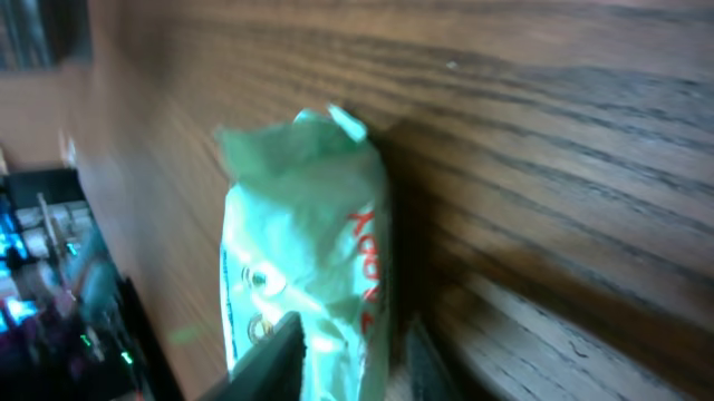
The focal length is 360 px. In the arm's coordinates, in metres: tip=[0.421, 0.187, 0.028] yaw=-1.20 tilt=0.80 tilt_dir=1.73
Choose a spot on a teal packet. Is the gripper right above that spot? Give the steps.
Teal packet: pixel (306, 218)
Going straight down, the gripper lands at: (432, 283)
Error right in the picture ≈ -0.021 m
Error up in the picture ≈ 0.026 m
Picture right, in the arm's axes = (cos(yaw), sin(yaw)) = (cos(-1.20), sin(-1.20)) = (0.362, -0.932)
Picture up, in the arm's axes = (-sin(yaw), cos(yaw)) = (0.932, 0.362)
Move = error right · picture right + error up · picture up = -0.021 · (0.362, -0.932) + 0.026 · (0.932, 0.362) = (0.017, 0.029) m
Target = tip + move = (0.421, 0.187) + (0.017, 0.029) = (0.438, 0.216) m
Distance to move = √(0.017² + 0.029²) = 0.034 m
Lined up (within 0.02 m)? 0.034 ≥ 0.02, so no
